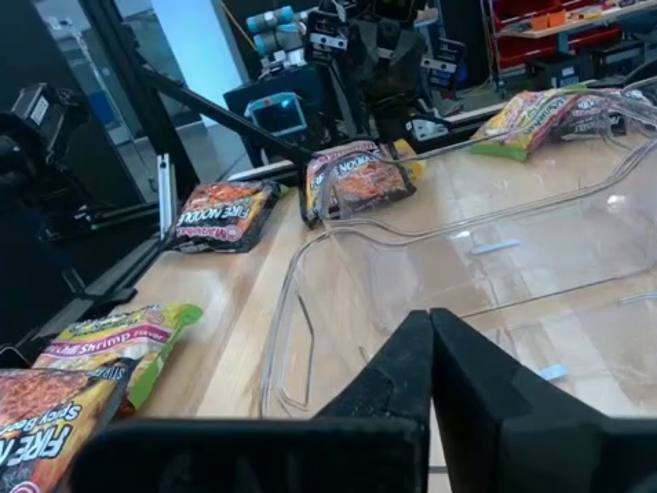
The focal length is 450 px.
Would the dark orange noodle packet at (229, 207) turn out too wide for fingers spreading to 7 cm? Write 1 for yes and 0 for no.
1
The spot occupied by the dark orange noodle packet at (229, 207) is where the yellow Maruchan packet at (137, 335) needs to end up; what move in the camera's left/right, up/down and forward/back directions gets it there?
right: 0.2 cm, up: 13.2 cm and forward: 22.7 cm
